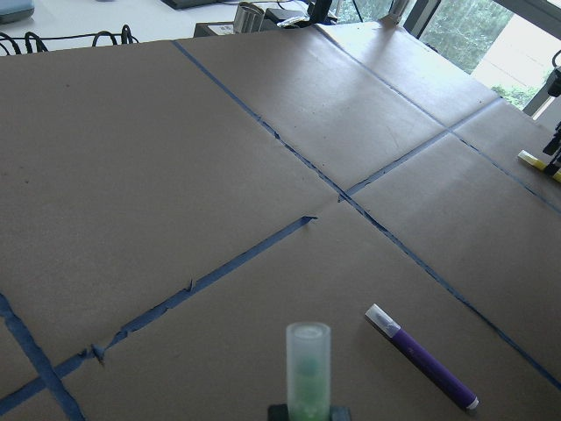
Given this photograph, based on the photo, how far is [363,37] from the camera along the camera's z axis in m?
1.037

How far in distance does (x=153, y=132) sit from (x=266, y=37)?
430 millimetres

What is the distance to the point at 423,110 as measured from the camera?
0.855m

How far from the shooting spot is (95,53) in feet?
1.907

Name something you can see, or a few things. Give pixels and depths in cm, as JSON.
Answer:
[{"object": "green pen", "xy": [308, 369], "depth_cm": 16.1}]

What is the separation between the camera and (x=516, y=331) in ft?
1.620

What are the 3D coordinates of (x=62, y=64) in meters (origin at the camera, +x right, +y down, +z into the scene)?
(-0.288, -0.196, 0.536)

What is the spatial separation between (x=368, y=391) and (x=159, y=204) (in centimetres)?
27.7

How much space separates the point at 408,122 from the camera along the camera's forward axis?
2.587 ft

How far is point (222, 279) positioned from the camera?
398mm

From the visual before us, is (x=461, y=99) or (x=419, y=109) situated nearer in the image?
(x=419, y=109)

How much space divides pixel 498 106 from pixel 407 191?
1.979 feet

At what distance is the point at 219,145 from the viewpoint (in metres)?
0.538

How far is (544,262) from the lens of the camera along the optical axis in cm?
62.1

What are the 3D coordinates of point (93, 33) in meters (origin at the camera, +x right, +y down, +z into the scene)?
(-0.368, -0.351, 0.797)

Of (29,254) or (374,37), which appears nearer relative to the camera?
(29,254)

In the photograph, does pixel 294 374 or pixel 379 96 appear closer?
pixel 294 374

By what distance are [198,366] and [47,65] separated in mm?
438
